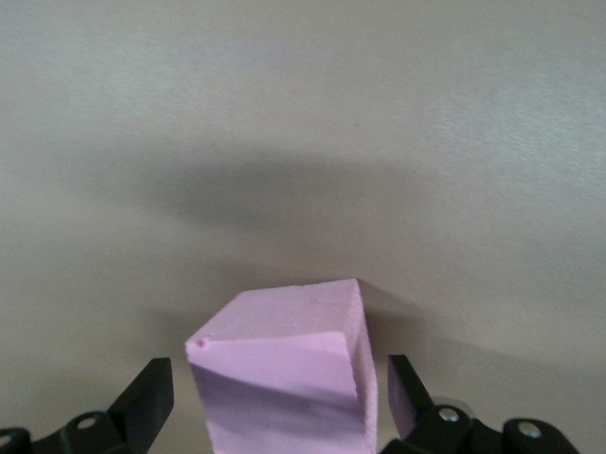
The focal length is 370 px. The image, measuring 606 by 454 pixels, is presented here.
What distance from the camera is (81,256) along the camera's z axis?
0.22 m

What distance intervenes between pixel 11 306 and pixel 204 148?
6.94 inches

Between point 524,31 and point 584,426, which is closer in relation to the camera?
point 524,31

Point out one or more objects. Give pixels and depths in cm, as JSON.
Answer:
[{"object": "pink block", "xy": [283, 377], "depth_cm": 12.6}]

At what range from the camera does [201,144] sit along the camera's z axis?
18.8 cm

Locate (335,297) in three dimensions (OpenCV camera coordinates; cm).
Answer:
(1.3, 3.0, 16.0)

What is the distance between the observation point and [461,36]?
15.3 centimetres

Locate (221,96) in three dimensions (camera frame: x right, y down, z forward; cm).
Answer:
(-4.2, -6.5, 18.1)

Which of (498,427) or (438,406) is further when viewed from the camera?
(498,427)

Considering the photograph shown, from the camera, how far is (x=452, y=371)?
18.0 centimetres

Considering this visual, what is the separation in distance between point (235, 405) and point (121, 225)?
12.8 centimetres

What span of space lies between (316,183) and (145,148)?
9.6cm

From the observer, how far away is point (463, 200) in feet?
0.54

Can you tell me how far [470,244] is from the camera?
0.17 metres

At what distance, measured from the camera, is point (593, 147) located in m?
0.15

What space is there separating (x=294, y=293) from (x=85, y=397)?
0.17m

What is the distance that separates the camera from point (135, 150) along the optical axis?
0.20 meters
